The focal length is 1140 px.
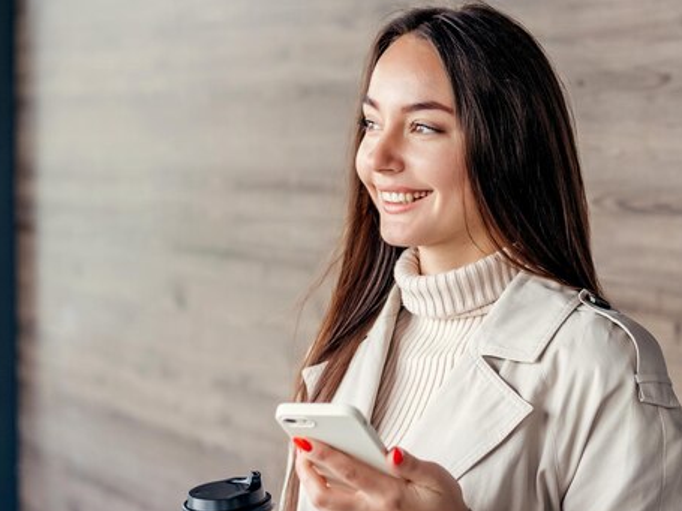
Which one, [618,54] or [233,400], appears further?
[233,400]

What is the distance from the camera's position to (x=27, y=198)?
3.69 meters

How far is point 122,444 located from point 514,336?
2158 millimetres

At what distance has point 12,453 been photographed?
380 centimetres

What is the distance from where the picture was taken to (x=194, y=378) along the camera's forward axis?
297cm

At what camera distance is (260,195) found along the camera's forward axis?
8.94 feet

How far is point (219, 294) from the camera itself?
2.87 meters

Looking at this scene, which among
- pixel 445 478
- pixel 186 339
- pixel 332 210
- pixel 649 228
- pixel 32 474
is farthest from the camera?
pixel 32 474

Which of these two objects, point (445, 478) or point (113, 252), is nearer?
point (445, 478)

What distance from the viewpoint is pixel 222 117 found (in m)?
2.83

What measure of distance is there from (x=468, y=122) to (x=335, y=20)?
49.4 inches

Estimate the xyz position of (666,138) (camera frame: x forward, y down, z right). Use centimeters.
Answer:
(183, -19, 53)

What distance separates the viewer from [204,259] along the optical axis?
115 inches

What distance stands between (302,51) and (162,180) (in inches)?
25.4

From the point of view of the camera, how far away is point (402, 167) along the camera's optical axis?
4.51ft

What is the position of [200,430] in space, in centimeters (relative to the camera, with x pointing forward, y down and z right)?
(294, 45, -36)

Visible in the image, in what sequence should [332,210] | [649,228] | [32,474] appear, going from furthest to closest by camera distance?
[32,474] → [332,210] → [649,228]

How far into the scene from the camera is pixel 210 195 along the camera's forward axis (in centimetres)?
288

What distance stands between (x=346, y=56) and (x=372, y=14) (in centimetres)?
11

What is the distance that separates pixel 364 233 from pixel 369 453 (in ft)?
1.82

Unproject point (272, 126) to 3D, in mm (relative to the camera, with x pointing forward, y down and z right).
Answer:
(2690, -304, -162)

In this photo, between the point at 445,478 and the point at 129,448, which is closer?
the point at 445,478

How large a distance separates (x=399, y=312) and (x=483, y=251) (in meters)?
0.18
